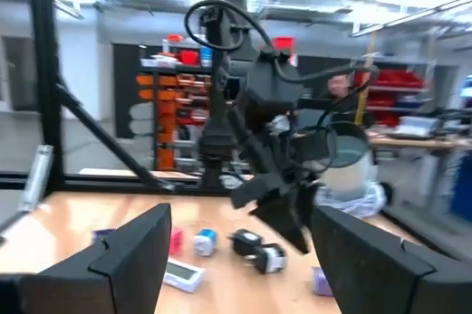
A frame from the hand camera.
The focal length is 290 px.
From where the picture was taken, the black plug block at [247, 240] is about 0.438 m away.
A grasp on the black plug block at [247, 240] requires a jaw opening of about 0.043 m.
